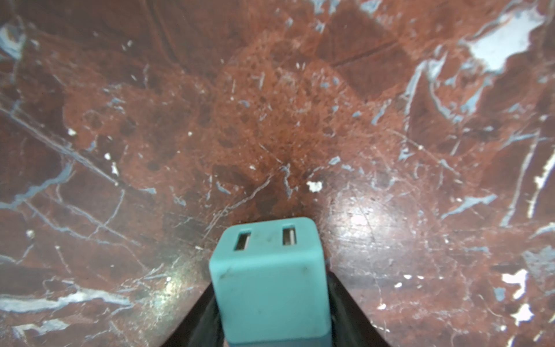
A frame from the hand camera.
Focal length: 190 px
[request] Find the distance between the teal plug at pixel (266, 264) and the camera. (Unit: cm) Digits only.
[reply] 6.5
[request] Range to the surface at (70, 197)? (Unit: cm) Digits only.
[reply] 8.8
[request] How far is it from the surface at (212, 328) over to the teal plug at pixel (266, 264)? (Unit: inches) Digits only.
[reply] 1.3
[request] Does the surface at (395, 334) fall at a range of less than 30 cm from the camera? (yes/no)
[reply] yes
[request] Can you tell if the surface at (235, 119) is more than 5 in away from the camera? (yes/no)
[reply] no
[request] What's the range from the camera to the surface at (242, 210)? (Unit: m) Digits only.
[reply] 0.087
